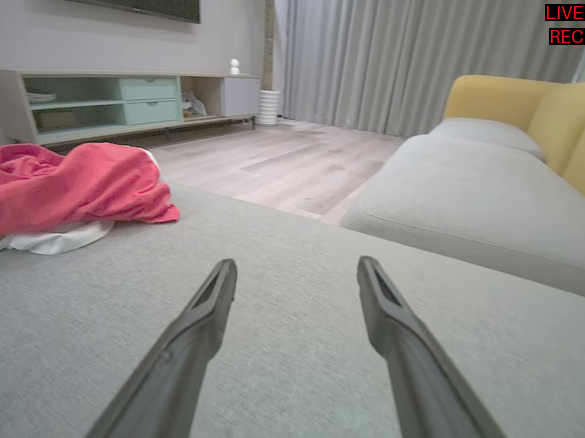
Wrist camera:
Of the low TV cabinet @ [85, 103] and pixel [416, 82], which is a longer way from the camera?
pixel [416, 82]
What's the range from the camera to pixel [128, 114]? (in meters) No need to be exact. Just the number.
2.0
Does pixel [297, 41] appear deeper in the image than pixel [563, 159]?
yes
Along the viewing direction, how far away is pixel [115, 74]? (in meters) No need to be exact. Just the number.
1.9
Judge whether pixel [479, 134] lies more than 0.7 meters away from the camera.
yes
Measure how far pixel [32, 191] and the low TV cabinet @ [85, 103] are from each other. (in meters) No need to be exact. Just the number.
1.9
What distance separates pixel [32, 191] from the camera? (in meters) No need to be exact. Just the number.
0.3
